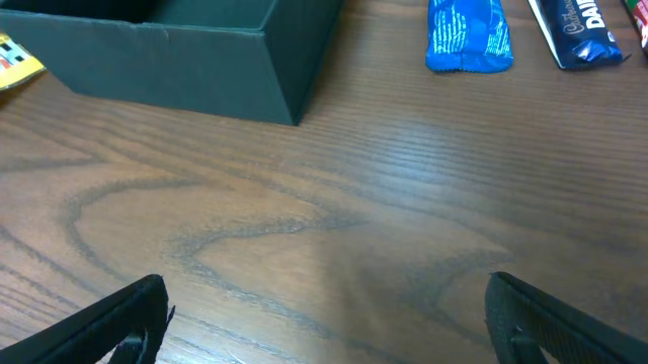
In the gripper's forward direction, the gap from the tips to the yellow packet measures 9.4 inches.
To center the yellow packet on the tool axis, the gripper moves 10.8 inches to the left and 1.7 inches up.
